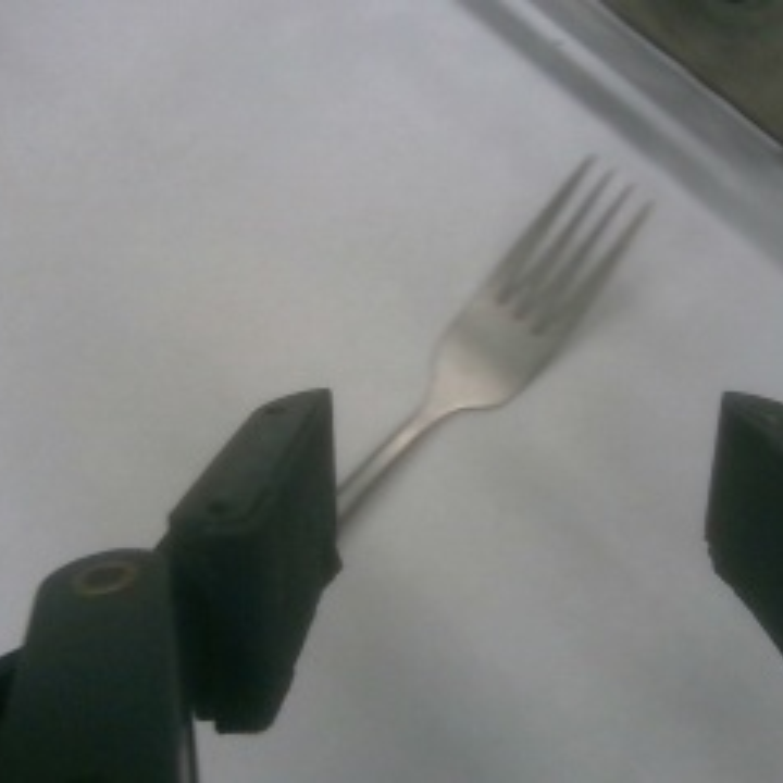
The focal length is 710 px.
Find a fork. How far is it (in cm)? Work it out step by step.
Location: (536, 308)
Edge pixels: (452, 320), (529, 380)
Apparent size = √((529 − 452)² + (380 − 320)²) = 98 px
Actual size ≈ 2.4 cm
Distance from the camera = focal length × actual size ÷ apparent size = 710 × 2.4 ÷ 98 = 17.4 cm
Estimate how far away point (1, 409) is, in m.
0.183
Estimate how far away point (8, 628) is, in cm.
17.4
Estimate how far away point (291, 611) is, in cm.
7.9
